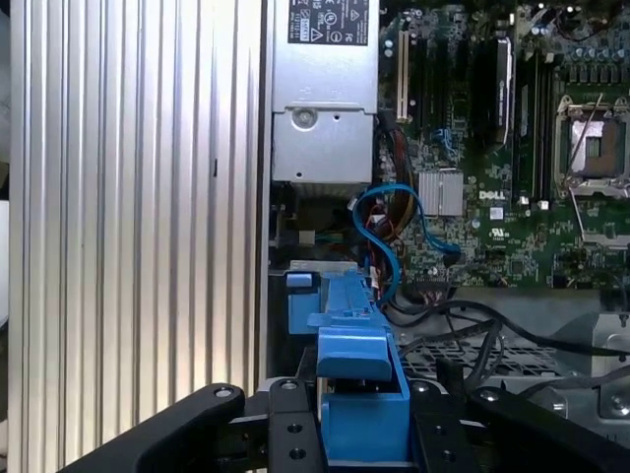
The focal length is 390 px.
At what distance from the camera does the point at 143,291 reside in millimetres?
407

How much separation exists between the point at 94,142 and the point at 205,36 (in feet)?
0.527

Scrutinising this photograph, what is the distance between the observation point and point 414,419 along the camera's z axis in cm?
10.1

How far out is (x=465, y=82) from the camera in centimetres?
38.7

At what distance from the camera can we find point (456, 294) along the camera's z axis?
0.401 meters

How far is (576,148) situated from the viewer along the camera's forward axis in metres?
0.387

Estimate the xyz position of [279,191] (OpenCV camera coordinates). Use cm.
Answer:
(-2.5, -3.5, 27.4)

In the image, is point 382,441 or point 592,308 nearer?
point 382,441

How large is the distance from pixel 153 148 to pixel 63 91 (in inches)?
4.51

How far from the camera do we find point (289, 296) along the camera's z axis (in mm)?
256

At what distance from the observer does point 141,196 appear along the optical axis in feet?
1.333

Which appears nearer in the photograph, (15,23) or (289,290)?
(289,290)

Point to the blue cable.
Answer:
(393, 264)

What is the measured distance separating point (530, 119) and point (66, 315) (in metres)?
0.509

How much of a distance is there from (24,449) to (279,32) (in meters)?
0.487

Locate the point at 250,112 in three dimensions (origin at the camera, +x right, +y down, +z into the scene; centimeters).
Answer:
(-6.7, -13.6, 41.0)

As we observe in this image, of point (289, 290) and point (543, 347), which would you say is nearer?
point (289, 290)

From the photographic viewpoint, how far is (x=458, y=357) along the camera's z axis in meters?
0.355
